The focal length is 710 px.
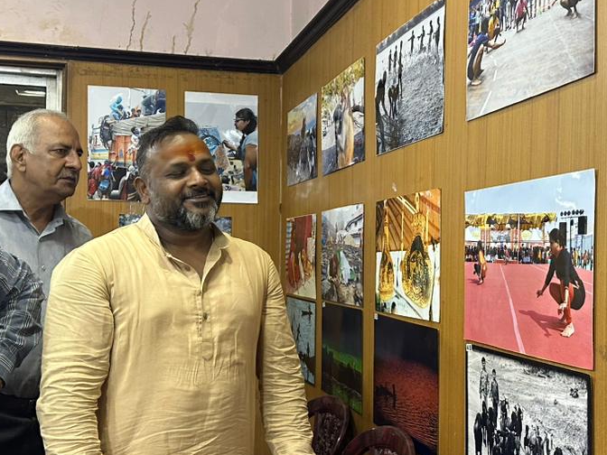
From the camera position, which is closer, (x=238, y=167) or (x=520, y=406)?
(x=520, y=406)

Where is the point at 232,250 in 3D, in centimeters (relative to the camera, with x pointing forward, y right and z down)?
(177, -18, 6)

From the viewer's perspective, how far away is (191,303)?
1.63 metres

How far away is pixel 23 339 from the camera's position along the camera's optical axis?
6.40ft

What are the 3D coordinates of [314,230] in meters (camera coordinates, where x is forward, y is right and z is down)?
(2.98, 0.05, 0.01)

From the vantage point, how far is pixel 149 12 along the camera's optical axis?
3.59 metres

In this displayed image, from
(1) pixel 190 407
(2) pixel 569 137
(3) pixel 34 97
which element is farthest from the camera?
(3) pixel 34 97

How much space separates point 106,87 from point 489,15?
92.8 inches

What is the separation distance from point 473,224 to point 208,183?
641 millimetres

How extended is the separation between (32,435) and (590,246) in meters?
1.84

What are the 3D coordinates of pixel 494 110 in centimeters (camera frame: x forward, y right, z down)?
(161, 44, -27)

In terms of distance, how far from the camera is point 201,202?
1663 millimetres

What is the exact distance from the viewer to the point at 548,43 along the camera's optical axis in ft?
4.60

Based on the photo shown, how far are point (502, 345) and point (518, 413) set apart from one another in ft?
0.49

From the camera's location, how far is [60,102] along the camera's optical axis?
352 cm

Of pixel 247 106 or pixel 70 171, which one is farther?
pixel 247 106

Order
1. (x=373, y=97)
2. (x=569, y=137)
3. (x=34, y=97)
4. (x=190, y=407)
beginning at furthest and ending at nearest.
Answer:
(x=34, y=97)
(x=373, y=97)
(x=190, y=407)
(x=569, y=137)

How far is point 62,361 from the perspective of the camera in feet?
5.06

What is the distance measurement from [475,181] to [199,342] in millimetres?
755

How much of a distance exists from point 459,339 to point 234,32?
2.44 meters

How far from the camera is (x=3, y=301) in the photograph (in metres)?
1.94

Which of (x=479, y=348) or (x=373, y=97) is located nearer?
(x=479, y=348)

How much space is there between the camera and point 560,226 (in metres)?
1.35
